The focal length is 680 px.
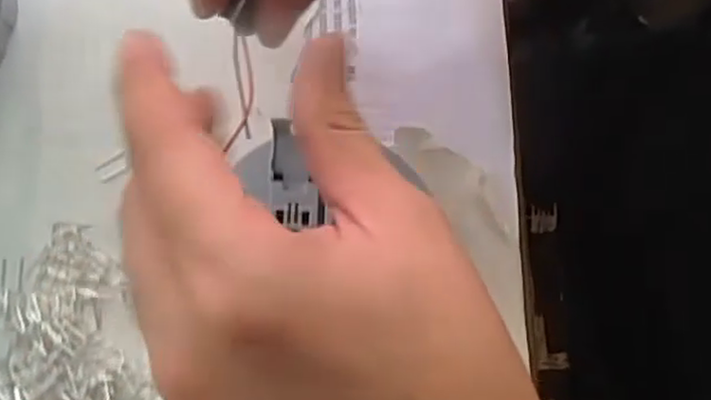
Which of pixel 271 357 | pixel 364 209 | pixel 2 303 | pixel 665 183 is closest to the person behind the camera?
pixel 271 357

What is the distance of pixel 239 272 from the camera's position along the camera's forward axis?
137mm

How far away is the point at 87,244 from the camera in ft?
0.998

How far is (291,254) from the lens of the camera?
143 millimetres

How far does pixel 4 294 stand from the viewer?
0.301 metres

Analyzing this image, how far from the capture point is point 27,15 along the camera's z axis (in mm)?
326

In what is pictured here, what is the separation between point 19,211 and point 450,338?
23.3cm

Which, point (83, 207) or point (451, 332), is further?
point (83, 207)

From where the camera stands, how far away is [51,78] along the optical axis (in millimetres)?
323

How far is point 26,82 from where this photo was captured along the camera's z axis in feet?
1.053

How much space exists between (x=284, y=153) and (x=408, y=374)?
0.167m

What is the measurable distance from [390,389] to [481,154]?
0.182 meters

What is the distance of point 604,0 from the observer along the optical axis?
1.814 feet

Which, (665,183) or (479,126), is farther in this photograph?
(665,183)

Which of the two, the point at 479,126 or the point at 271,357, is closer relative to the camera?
the point at 271,357

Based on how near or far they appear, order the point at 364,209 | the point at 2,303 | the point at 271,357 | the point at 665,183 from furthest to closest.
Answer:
the point at 665,183 > the point at 2,303 > the point at 364,209 > the point at 271,357

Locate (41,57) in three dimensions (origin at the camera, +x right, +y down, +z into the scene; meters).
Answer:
(-0.151, -0.069, 0.325)

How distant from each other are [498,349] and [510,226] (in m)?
0.147

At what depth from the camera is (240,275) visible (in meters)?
0.137

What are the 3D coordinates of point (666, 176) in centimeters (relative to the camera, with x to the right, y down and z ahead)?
(17.8, -1.3, 38.9)

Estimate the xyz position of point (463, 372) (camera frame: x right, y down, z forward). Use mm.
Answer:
(24, 39, 155)

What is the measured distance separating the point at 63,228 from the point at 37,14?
108 millimetres
